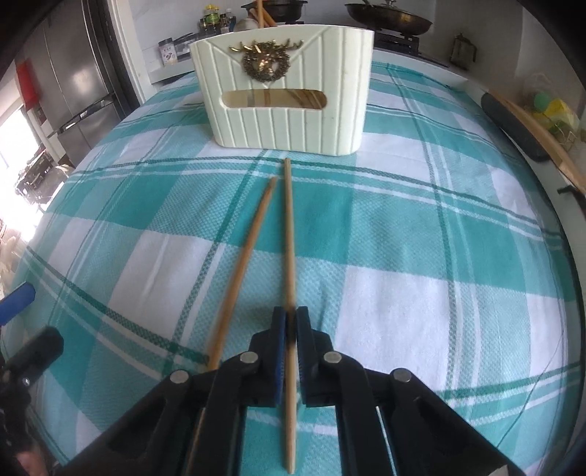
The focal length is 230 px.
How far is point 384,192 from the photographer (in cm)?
16.9

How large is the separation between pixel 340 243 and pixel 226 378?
0.110 m

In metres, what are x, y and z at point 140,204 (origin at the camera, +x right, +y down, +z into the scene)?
(-0.148, -0.049, 0.185)

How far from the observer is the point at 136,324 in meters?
0.124

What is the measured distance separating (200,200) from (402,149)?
208mm

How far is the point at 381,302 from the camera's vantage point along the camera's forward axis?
12.5 centimetres

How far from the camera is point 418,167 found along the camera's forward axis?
0.606 feet

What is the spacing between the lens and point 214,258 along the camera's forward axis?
0.147 m

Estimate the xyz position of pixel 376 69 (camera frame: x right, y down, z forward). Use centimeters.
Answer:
(21.5, -45.4, 38.6)

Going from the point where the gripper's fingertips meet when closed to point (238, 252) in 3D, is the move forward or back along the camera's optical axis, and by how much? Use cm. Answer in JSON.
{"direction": "forward", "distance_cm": 1.9}

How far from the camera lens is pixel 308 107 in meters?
0.159

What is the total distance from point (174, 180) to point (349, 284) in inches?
7.44

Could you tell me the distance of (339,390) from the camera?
6.3 centimetres

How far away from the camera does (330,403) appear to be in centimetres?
6.7

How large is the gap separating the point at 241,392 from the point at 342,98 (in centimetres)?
19.4

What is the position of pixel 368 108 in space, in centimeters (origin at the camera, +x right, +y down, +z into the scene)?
(11.1, -20.2, 25.3)

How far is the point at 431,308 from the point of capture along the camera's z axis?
0.120 metres

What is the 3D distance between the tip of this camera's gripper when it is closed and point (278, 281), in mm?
22

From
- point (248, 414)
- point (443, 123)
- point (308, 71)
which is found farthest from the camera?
point (443, 123)

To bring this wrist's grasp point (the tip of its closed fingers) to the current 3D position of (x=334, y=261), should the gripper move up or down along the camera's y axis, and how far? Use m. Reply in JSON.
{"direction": "up", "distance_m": 0.031}

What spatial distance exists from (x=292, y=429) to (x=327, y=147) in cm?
21.4

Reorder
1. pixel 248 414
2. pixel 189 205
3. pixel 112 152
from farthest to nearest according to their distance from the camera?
pixel 112 152, pixel 189 205, pixel 248 414

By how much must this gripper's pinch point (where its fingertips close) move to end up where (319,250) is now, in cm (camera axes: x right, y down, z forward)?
(1.8, -3.8, 1.6)

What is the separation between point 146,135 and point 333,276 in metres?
0.355

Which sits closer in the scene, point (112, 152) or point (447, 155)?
point (447, 155)

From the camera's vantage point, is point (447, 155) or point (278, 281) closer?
point (278, 281)

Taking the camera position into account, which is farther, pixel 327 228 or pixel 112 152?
pixel 112 152
